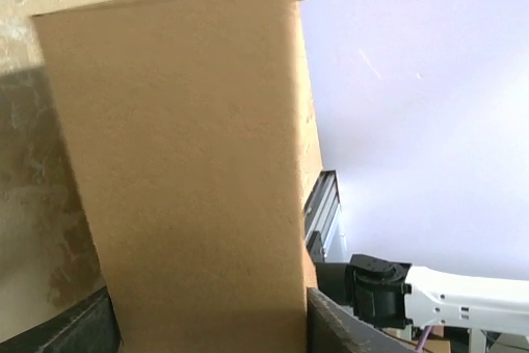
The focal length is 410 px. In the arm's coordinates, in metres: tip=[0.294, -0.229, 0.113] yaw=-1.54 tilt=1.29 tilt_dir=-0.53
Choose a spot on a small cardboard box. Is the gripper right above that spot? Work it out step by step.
Small cardboard box: pixel (178, 92)
Going straight down, the gripper lands at: (24, 286)
Offset right in the picture ≈ -0.051 m (as if seen from straight overhead; perspective puts the point's pixel right of the landing spot)
Offset up in the picture ≈ 0.051 m
Picture right, in the arm's axes = (cos(yaw), sin(yaw)) = (cos(-1.54), sin(-1.54)) = (0.031, -1.000)
Picture up, in the arm's axes = (-sin(yaw), cos(yaw)) = (1.000, 0.031)
Move = offset right × picture right + offset up × picture up = -0.051 × (0.031, -1.000) + 0.051 × (1.000, 0.031) = (0.049, 0.053) m
New position = tip + move = (0.294, -0.229) + (0.049, 0.053) = (0.343, -0.176) m
Distance to move = √(0.049² + 0.053²) = 0.072 m
Lined up (within 0.02 m)? 0.072 ≥ 0.02, so no
